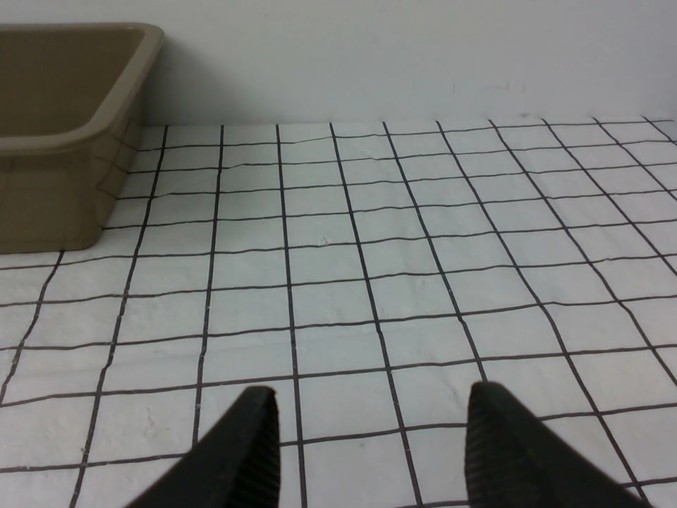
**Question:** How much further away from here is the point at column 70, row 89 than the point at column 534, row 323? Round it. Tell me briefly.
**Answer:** About 0.18 metres further away.

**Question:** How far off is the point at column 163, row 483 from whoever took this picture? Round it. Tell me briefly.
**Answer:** Estimated at 0.08 metres.

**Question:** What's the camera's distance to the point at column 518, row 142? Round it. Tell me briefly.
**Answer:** 0.54 metres.

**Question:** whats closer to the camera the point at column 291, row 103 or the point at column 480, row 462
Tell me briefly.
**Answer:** Going with the point at column 480, row 462.

